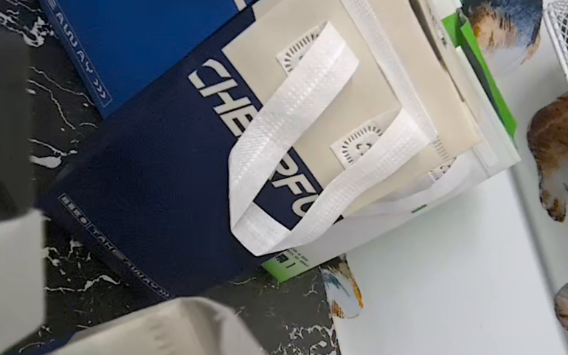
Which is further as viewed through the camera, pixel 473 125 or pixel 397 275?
pixel 397 275

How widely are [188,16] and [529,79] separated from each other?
35.5cm

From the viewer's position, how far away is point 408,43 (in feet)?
0.837

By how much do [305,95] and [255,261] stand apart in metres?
0.123

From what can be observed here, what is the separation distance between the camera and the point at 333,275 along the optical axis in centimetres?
62.4

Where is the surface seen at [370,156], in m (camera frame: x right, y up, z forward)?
(0.046, 0.009, 0.262)

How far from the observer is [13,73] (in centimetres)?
7.9

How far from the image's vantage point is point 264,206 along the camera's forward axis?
0.301 metres

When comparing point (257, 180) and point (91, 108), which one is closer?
point (257, 180)

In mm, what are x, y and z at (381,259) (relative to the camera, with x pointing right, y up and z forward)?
(120, -96, 592)

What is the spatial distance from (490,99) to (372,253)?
269 millimetres

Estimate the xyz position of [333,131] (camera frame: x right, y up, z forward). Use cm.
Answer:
(2.8, 2.2, 27.9)

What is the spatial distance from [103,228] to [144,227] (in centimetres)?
3.1

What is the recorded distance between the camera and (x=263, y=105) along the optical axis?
0.281m

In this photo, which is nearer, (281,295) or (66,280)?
(66,280)

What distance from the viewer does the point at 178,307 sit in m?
0.098

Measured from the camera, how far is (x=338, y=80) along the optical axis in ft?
0.824

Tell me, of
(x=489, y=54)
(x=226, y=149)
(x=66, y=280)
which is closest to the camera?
(x=226, y=149)

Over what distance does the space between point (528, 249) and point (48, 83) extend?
0.464 meters

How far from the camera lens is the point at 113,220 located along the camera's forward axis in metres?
0.337

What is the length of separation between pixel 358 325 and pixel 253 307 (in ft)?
0.574

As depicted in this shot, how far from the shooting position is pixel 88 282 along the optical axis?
1.184 feet

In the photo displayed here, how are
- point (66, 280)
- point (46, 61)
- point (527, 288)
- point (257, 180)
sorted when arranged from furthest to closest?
point (527, 288) → point (46, 61) → point (66, 280) → point (257, 180)
